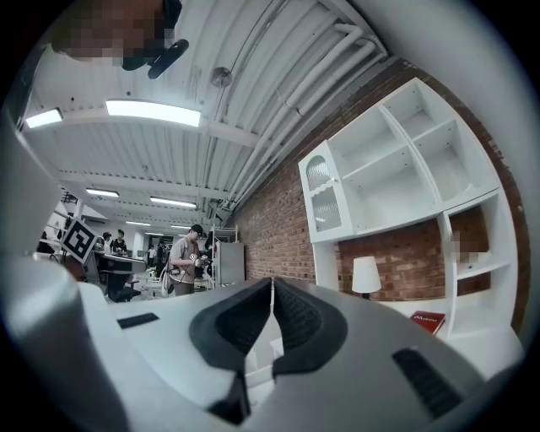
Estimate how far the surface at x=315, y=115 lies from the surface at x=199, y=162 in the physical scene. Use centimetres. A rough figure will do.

Approx. 219 centimetres

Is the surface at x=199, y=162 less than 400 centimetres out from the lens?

Yes

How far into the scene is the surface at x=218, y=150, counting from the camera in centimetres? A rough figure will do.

Approx. 201 centimetres

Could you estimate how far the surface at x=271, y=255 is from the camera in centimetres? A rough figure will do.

Approx. 184 centimetres

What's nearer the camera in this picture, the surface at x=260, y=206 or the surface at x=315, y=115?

The surface at x=315, y=115

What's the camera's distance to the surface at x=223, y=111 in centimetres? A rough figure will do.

Approx. 136 centimetres

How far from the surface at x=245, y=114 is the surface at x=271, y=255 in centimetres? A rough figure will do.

Approx. 205 centimetres

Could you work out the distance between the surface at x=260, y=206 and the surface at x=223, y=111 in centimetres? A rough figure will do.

Approx. 163 centimetres

